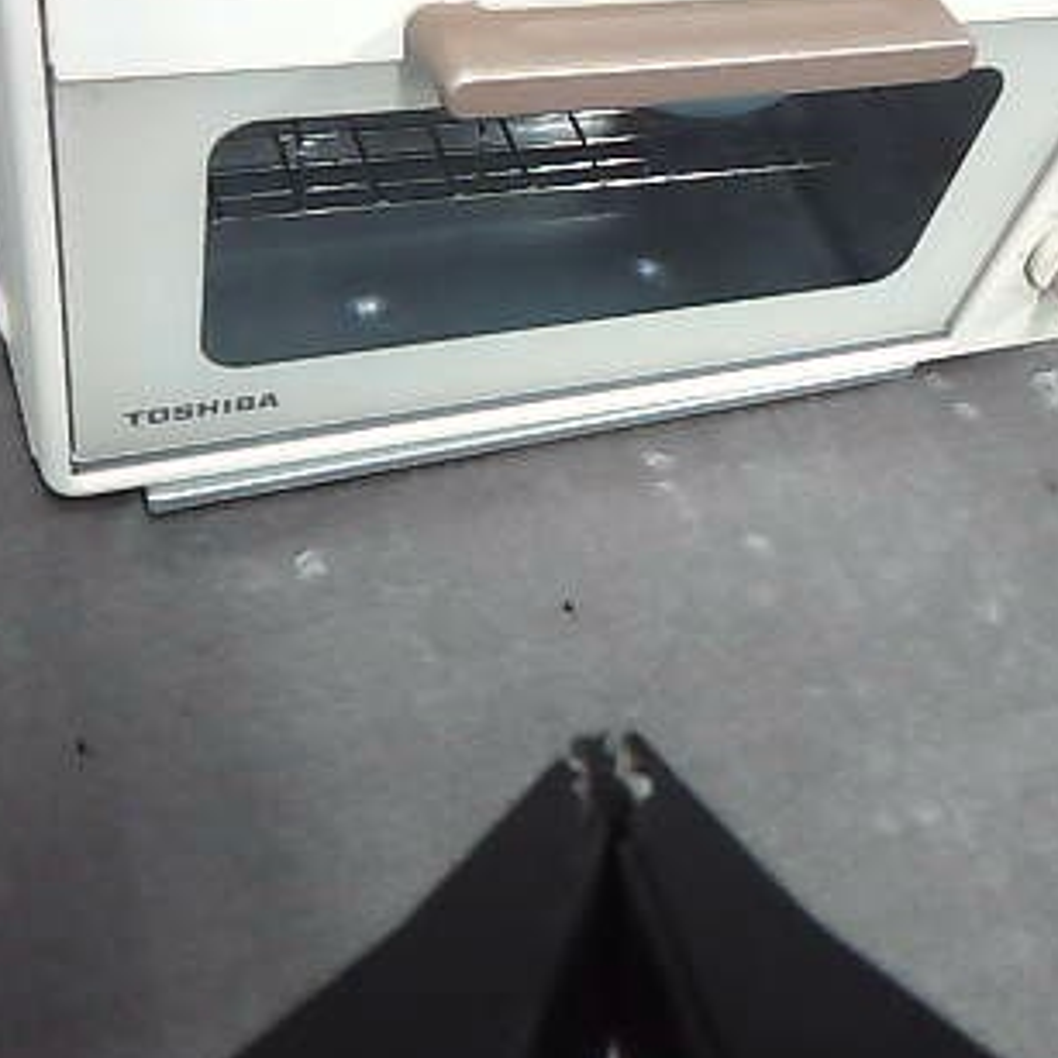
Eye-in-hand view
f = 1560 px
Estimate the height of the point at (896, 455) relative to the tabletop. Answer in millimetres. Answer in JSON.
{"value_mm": 0}
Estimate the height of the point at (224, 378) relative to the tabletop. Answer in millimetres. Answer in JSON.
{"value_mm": 65}
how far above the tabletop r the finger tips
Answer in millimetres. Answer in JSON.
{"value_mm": 289}
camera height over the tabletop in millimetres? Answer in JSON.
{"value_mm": 401}
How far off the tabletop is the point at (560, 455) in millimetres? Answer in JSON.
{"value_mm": 0}
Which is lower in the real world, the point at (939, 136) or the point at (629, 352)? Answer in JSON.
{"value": "point at (629, 352)"}
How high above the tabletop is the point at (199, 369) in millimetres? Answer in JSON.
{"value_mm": 71}
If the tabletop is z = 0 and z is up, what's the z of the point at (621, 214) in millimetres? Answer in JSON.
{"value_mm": 43}
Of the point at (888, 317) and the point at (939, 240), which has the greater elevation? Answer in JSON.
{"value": "point at (939, 240)"}
